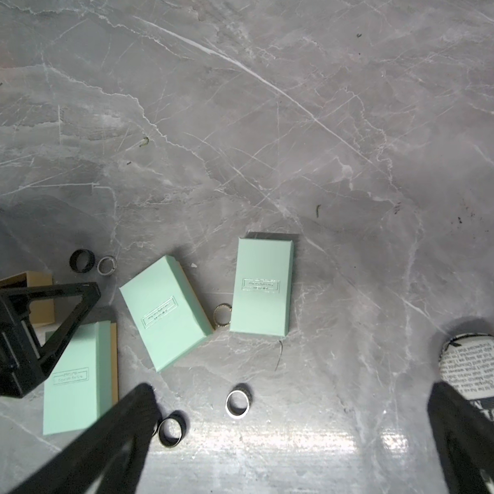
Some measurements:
Query: How far do I need to slide sideways to line up with the tan box at pixel x=32, y=276 (inches)? Roughly is fine. Reply in plain English.
Result: The sideways correction needed to align the end effector with the tan box at pixel x=32, y=276 is 10 inches to the left.
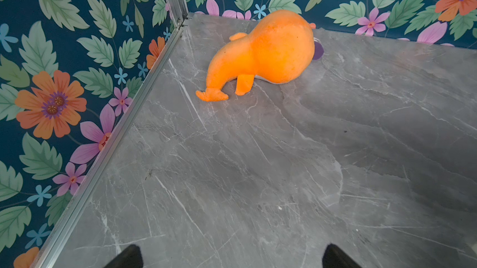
Query: How far do I need to slide sideways to line up with the orange plush toy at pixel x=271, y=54 (inches)? Roughly is fine. Reply in plain English.
Result: The sideways correction needed to align the end effector with the orange plush toy is 2 inches to the right.
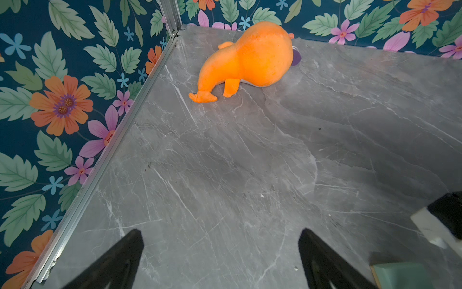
Query: How far do I need to slide sideways to line up with the orange plush toy (inches)? Roughly is fine. Reply in plain English.
Result: The sideways correction needed to align the end effector with the orange plush toy is 2 inches to the right.
